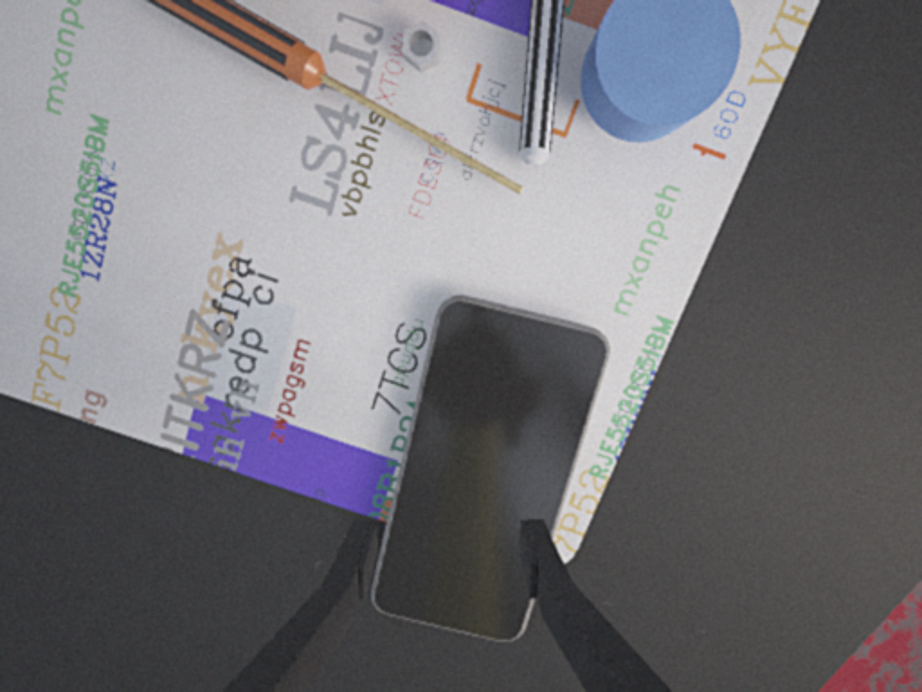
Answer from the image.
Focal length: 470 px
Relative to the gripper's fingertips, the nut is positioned 0 inches to the left, 7 inches up and 2 inches forward.
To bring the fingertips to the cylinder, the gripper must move 3 inches to the right, 6 inches up and 1 inch forward.
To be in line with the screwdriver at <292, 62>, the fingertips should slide 2 inches to the left.
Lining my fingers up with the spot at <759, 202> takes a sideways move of 5 inches to the right.
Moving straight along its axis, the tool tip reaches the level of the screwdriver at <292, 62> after 2 inches.
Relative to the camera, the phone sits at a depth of 8 inches.
